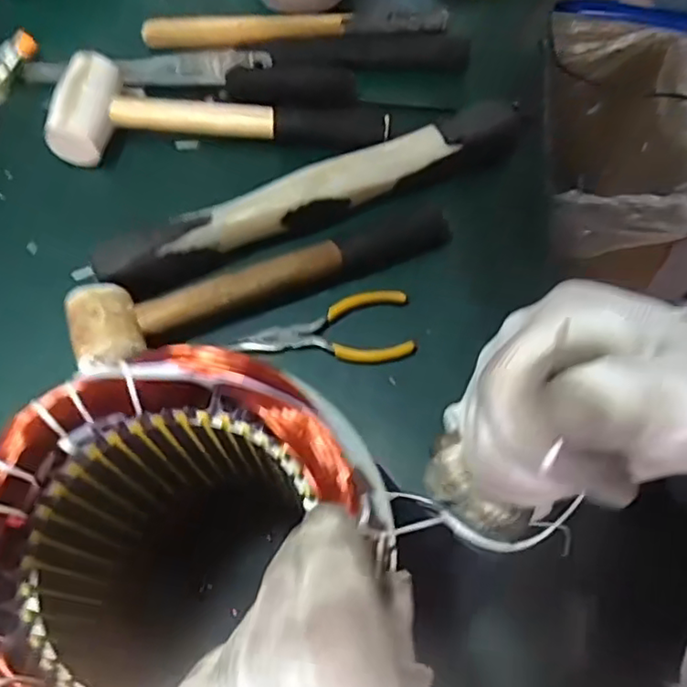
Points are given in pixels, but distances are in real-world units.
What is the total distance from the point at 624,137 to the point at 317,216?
932 millimetres

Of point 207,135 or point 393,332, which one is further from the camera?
point 207,135

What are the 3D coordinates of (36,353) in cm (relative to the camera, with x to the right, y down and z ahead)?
(-22.6, 0.7, 46.1)

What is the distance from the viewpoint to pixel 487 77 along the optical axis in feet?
1.708

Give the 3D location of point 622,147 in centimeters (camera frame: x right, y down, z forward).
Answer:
(52.4, -36.8, 117.5)

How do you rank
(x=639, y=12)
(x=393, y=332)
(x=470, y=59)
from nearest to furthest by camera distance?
1. (x=393, y=332)
2. (x=470, y=59)
3. (x=639, y=12)

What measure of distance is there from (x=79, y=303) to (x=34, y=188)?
0.527 feet

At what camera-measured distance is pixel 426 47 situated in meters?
0.516

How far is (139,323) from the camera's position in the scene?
0.410 meters

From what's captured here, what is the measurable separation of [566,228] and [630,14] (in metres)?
0.459

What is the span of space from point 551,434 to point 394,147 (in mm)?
329

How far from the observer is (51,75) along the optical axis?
54.4 cm

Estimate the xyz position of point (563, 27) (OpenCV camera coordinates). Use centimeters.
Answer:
(36.3, -52.1, 103.4)

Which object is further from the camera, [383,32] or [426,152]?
[383,32]

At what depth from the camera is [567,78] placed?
1041 millimetres

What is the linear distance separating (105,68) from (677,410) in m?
0.495

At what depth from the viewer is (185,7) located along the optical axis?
606 mm

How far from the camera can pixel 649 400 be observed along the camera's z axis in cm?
17.8

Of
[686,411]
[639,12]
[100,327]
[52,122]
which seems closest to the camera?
[686,411]

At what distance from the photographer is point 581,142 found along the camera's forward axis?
1.166 m

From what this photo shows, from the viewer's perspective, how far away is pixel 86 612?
0.300 meters

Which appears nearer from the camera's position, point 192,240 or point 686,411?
point 686,411

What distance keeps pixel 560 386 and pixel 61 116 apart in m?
0.435
